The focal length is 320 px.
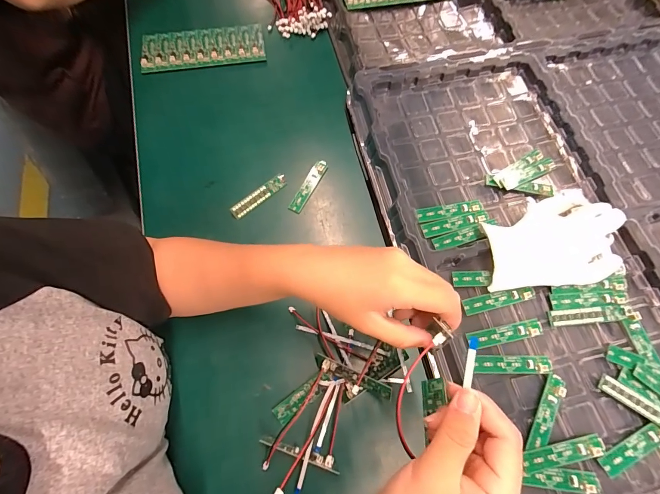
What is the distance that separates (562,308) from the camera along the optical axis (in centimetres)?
36.0

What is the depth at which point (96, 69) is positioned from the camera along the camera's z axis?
0.616 metres

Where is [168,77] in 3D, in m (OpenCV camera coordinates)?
(-0.258, -0.270, 0.516)

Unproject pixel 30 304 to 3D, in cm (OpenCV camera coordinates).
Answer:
(-19.0, 3.7, 20.6)

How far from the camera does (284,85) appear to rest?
1.709 feet

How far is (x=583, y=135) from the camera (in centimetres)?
41.6

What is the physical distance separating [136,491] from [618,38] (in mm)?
791

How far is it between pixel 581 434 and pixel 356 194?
0.351 m

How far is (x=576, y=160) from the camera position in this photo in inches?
17.25

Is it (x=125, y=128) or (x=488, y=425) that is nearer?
(x=488, y=425)

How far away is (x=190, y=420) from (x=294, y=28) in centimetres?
59.1

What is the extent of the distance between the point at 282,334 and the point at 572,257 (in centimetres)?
34.3

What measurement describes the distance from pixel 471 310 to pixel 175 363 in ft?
1.100

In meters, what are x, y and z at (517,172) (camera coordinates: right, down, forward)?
(0.241, -0.096, 0.417)

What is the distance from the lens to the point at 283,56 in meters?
0.536

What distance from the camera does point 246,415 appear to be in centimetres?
35.2

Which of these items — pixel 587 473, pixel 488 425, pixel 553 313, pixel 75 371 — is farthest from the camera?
pixel 553 313

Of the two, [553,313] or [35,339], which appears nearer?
[35,339]

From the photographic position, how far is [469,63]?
46.2 cm

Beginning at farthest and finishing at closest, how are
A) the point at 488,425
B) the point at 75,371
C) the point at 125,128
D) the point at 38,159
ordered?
the point at 38,159 > the point at 125,128 > the point at 75,371 > the point at 488,425

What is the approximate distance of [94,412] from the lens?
0.738 feet

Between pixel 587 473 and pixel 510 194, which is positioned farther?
pixel 510 194

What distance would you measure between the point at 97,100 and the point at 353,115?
0.538 meters
